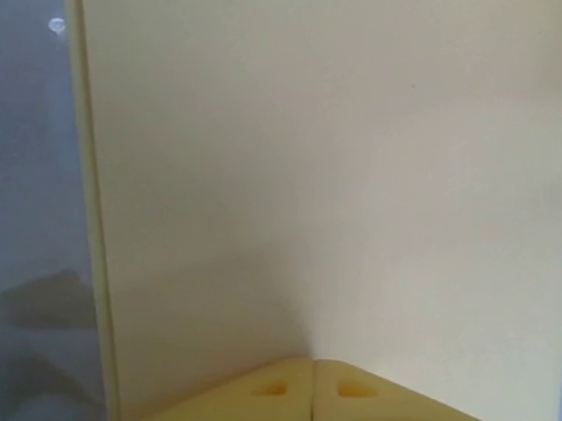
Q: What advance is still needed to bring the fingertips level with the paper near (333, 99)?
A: ~0.010 meters
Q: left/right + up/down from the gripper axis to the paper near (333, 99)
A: 0.003 meters right / 0.046 meters up
